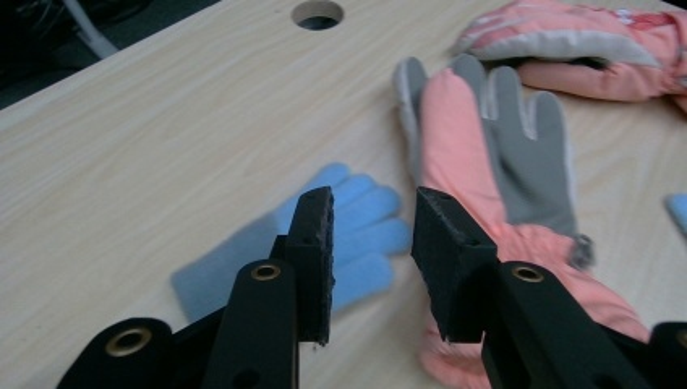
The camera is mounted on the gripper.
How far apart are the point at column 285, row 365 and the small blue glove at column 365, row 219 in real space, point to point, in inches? about 6.5 in
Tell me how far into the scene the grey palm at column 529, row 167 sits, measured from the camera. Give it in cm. about 19.6 cm
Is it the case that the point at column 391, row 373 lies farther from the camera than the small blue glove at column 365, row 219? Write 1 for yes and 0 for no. 0
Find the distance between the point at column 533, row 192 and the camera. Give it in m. about 0.186 m
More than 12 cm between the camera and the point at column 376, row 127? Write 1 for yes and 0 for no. 1
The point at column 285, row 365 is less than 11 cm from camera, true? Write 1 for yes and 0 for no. 1
